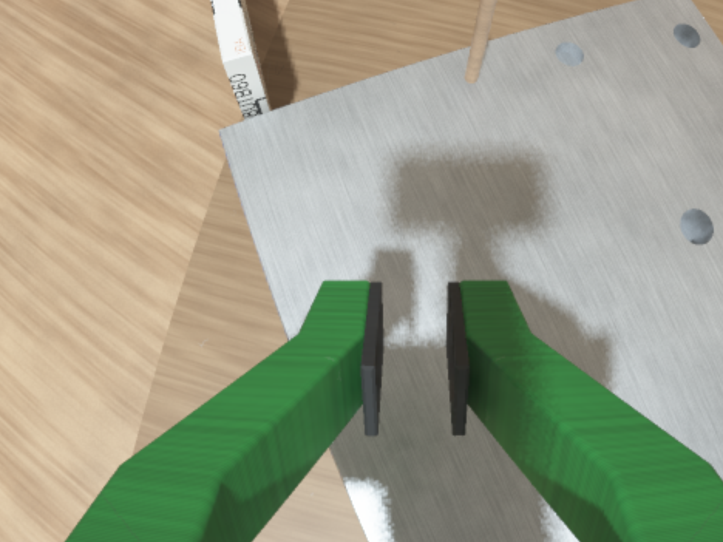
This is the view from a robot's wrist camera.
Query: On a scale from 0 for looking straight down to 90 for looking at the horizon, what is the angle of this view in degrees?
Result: Approximately 16 degrees
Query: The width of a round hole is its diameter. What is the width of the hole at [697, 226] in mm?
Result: Approximately 13 millimetres
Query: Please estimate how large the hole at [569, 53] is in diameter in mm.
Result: Approximately 11 millimetres
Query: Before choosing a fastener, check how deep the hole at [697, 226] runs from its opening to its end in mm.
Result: Approximately 16 millimetres
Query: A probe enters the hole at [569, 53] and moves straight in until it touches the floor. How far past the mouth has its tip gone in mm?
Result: Approximately 7 millimetres
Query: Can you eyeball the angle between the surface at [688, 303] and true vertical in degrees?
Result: Approximately 90 degrees
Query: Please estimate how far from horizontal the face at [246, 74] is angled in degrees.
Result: Approximately 90 degrees
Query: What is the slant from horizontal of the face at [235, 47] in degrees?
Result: Approximately 2 degrees
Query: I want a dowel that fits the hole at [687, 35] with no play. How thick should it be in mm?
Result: Approximately 12 millimetres
